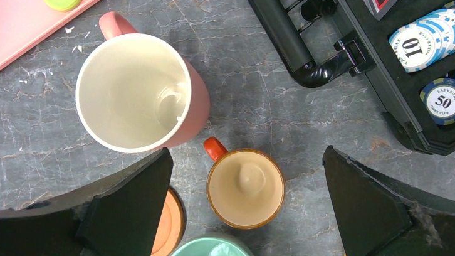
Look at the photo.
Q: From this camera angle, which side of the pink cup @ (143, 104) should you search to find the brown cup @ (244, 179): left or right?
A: right
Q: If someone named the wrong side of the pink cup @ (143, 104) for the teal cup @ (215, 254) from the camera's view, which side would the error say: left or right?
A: left
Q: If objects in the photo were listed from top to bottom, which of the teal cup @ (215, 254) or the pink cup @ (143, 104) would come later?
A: the teal cup
